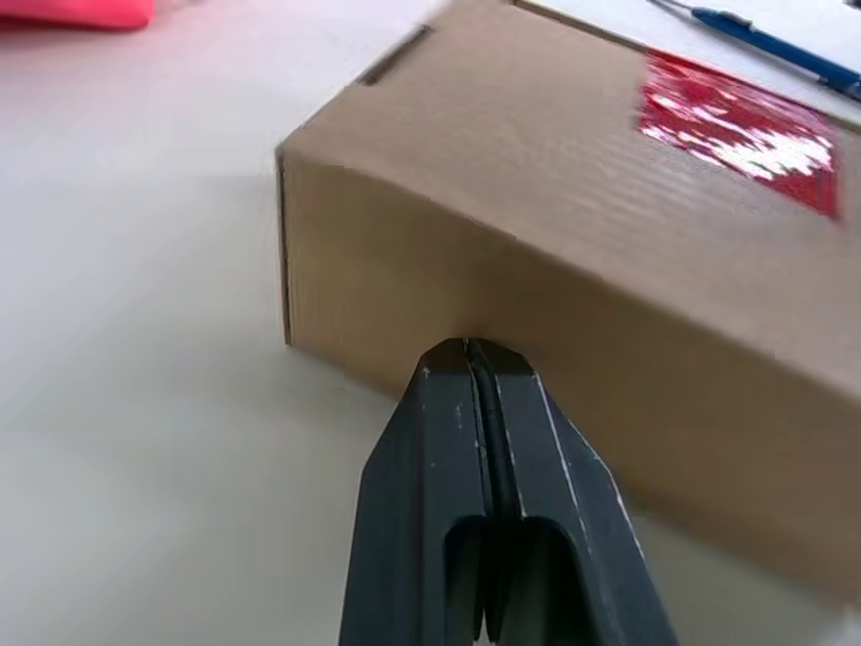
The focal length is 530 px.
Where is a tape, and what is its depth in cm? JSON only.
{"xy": [739, 124], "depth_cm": 12.2}
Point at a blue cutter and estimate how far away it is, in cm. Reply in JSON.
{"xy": [755, 37], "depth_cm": 30.0}
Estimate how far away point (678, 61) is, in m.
0.139
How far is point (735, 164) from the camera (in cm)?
11.1
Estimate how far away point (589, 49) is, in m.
0.134
